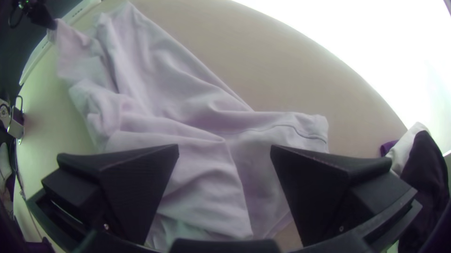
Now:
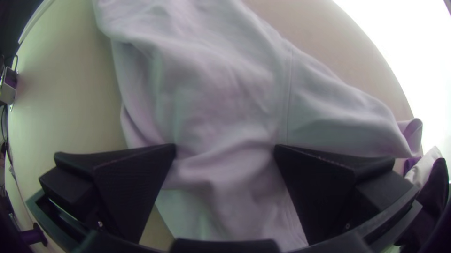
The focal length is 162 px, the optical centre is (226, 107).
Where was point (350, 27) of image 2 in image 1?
[292, 39]
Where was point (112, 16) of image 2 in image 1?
[98, 71]
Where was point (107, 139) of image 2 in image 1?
hidden
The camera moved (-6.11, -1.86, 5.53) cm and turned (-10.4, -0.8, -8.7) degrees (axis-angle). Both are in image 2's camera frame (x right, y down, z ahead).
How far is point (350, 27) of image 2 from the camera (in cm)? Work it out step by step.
Match in image 1: (292, 39)
Lens distortion: too large to triangulate
Depth by eye ~ 18.9 cm
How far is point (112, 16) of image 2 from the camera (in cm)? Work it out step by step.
Match in image 1: (98, 71)
Lens distortion: too large to triangulate
Depth by eye ~ 12.6 cm
